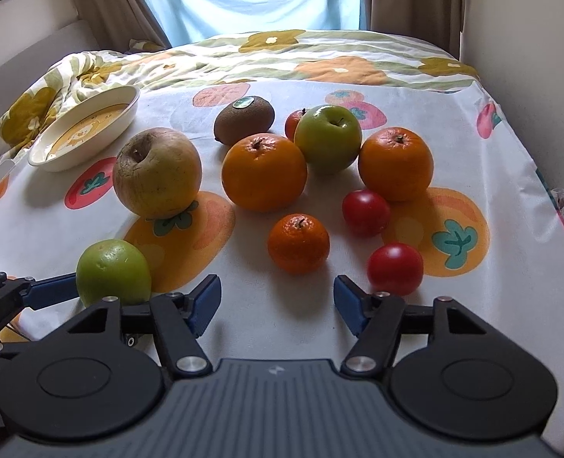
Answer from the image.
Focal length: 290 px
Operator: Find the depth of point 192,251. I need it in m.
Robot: 0.196 m.
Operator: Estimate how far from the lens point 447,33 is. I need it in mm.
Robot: 983 mm.
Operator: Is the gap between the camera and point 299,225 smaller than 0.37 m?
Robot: Yep.
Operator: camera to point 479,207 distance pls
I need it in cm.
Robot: 18.9 cm.
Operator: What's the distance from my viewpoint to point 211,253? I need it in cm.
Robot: 19.3 cm.
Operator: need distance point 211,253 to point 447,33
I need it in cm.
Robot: 151.0 cm.
